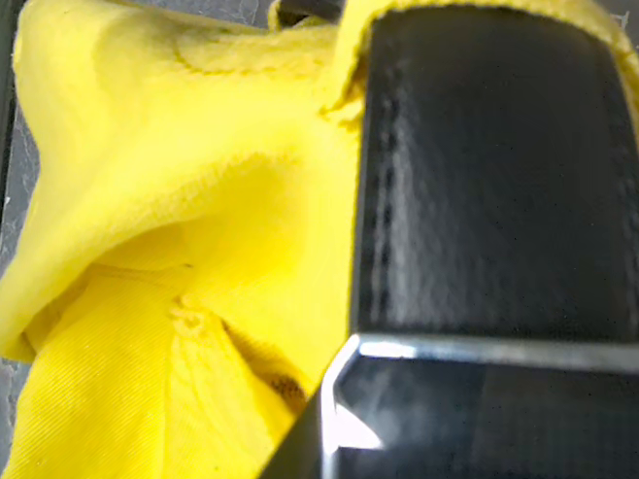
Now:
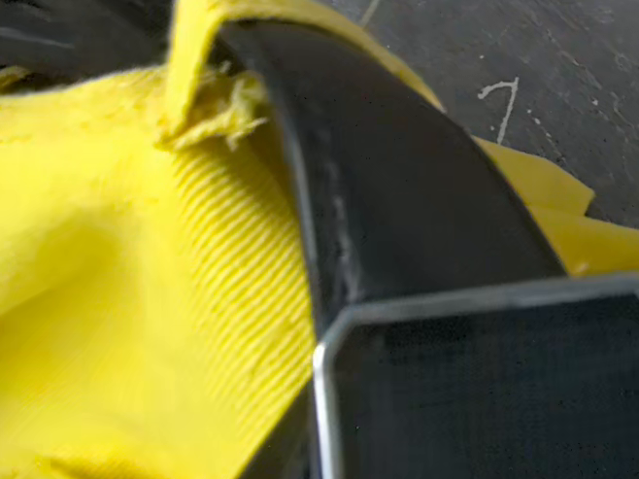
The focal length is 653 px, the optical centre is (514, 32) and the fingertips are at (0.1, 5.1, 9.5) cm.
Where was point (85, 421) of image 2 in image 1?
[245, 306]
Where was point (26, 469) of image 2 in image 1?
[205, 321]
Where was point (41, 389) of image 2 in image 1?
[217, 268]
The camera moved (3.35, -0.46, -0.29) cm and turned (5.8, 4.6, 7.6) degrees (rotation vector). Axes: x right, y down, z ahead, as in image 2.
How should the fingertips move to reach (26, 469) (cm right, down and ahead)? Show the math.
In image 1: (205, 321)
Lens distortion: small
Without the rotation = (205, 321) rotated by (-5.8, -4.6, -7.6) degrees = (169, 465)
Parallax in x = 169 - 26 = 143 px
Pixels from centre = 169 - 514 = -345 px
Depth = (focal length * move right - pixels from centre * move ahead) / parallax = (653 * 3.35 - (-345) * (-0.29)) / 143 = (2187.55 - 100.05) / 143 = 2087.5 / 143 = 14.6 cm
Right of the camera ~ -10.9 cm
Down from the camera ~ 9.1 cm
From the fingertips = (right, down, depth) - fingertips = (-10.9, 9.1, 14.6) - (0.1, 5.1, 9.5) = (-11.0, 4.0, 5.1) cm
Is that point where the fingertips would close? no
